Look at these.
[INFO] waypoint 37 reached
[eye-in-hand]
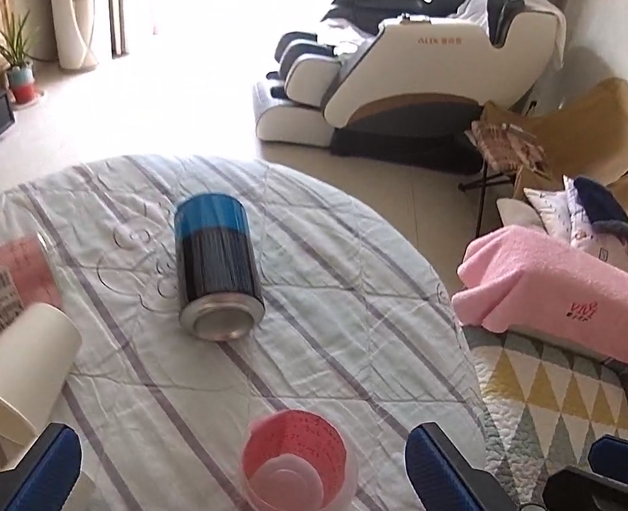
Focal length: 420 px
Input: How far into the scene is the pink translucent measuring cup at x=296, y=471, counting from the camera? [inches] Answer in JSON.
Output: {"estimate_in": 10.2}
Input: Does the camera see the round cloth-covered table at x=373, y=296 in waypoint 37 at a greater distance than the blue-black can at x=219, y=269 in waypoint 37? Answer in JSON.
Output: {"estimate": true}
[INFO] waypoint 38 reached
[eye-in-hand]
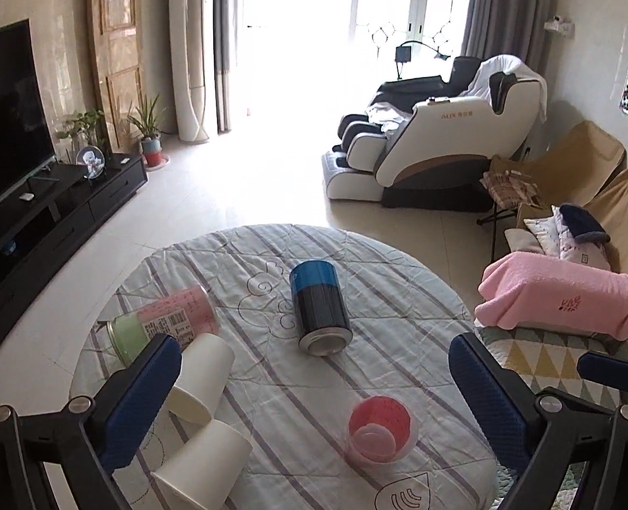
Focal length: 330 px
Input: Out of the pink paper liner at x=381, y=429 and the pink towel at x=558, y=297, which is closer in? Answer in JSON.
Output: {"estimate": "pink paper liner"}
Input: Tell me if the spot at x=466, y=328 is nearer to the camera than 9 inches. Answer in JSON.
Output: {"estimate": false}
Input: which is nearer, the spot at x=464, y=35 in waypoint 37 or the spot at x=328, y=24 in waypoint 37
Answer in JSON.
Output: {"estimate": "spot at x=464, y=35 in waypoint 37"}
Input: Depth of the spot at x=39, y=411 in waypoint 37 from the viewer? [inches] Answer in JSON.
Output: {"estimate_in": 8.2}
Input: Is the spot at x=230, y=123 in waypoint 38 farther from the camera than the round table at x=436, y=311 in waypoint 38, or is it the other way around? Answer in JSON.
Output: {"estimate": "spot at x=230, y=123 in waypoint 38"}
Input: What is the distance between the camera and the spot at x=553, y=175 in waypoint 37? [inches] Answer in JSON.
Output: {"estimate_in": 59.9}
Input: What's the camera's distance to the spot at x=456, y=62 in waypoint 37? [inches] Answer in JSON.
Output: {"estimate_in": 59.6}
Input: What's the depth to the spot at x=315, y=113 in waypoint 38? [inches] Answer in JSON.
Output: {"estimate_in": 123.2}
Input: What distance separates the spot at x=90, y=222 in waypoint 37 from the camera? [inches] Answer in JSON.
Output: {"estimate_in": 14.8}
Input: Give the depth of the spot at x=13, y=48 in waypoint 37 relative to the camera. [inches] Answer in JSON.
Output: {"estimate_in": 64.5}
